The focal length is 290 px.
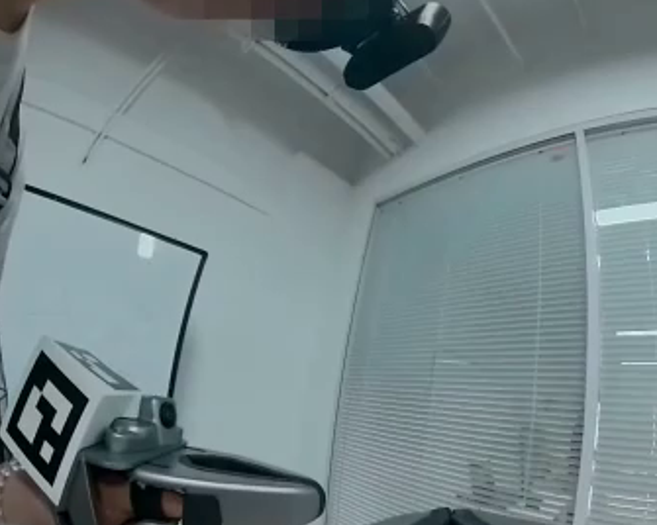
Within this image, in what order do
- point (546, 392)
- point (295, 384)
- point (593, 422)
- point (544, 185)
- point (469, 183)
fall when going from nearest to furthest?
point (593, 422)
point (546, 392)
point (544, 185)
point (469, 183)
point (295, 384)

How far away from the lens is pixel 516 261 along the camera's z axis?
908 millimetres

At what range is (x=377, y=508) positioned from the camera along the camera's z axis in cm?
89.7

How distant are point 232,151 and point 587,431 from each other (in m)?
1.97

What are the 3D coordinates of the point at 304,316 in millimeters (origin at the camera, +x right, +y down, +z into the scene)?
(-132, 282, 1649)

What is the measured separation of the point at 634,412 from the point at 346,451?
115.6cm

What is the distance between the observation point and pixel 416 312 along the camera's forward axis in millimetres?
1177

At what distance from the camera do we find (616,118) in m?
0.81

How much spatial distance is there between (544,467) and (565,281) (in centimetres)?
58.8

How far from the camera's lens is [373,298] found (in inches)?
56.84

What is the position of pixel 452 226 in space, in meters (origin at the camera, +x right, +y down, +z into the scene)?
(0.511, -0.177, 1.237)

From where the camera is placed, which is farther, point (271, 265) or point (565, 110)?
point (271, 265)

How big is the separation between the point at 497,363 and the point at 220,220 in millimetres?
1404

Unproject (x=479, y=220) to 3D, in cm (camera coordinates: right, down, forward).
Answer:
(58.7, -20.0, 113.1)

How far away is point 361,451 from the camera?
1.09 meters

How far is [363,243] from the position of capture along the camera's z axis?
1.70m

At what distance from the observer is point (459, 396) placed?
0.84m

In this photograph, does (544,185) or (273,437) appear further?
(273,437)

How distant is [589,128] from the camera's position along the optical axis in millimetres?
891

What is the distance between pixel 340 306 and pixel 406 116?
44.11 inches

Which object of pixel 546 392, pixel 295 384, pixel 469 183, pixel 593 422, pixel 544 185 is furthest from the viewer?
pixel 295 384

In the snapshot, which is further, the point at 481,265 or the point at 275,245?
the point at 275,245

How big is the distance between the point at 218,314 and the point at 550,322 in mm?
1367
